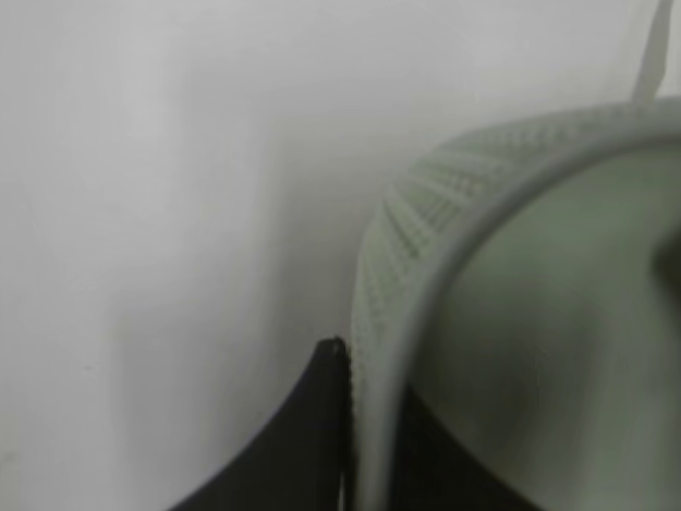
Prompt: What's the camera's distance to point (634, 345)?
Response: 17.0 cm

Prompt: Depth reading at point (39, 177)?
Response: 15.9 cm

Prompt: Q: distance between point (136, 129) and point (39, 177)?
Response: 3.2 cm

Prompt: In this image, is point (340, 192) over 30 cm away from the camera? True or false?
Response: False

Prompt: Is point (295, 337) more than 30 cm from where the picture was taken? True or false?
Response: False

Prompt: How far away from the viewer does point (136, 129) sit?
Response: 15.8 cm

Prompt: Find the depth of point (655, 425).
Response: 17.6 cm

